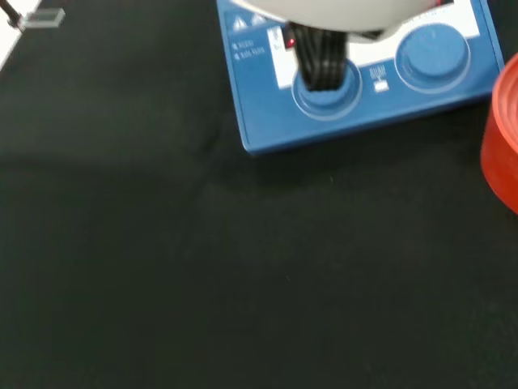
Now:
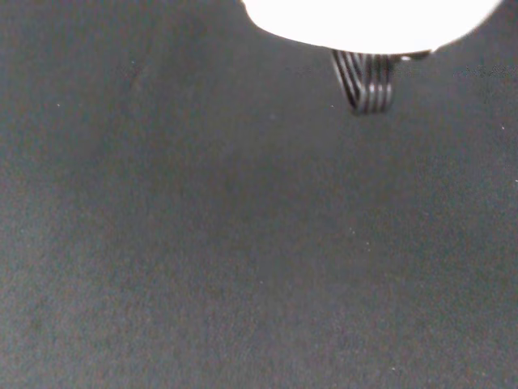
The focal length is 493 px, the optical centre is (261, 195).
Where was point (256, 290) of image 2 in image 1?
out of view
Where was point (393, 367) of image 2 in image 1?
out of view
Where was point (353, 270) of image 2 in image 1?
out of view
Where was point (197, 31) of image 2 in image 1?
[218, 222]
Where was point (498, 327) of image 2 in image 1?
out of view
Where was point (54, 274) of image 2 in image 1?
out of view
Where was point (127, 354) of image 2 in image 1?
out of view
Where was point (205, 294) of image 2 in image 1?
out of view
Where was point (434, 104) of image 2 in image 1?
[409, 254]
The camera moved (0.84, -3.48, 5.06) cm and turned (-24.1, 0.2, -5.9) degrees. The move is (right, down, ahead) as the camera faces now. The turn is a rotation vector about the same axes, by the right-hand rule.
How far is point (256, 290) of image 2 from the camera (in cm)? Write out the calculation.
Same point in image 1: out of view, so can't triangulate
Estimated depth ≈ 22.7 cm
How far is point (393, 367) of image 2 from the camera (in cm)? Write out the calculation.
Same point in image 1: out of view, so can't triangulate
Estimated depth ≈ 21.2 cm
